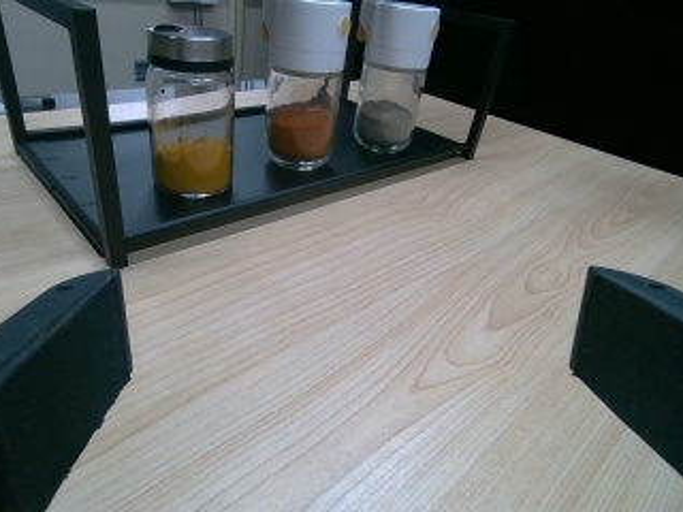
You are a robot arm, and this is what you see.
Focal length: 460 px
**Say whether the white cap at (308, 39) is located less than 59 cm from the camera that shot this.
A. Yes
B. No**
A

**How far from the camera would you say the metal lid at (191, 45) is?
A. 19.4 cm
B. 30.8 cm**
B

**Which is closer to the camera if you compare point (575, 269) and point (560, 344)?
A. point (560, 344)
B. point (575, 269)**
A

**What's the distance to point (242, 152) from the camera position?
A. 46.8 cm
B. 465.8 cm
C. 100.7 cm
D. 216.6 cm**
A

**ok so point (459, 242) and point (451, 286), which one is further away from the camera in this shot
A. point (459, 242)
B. point (451, 286)**
A

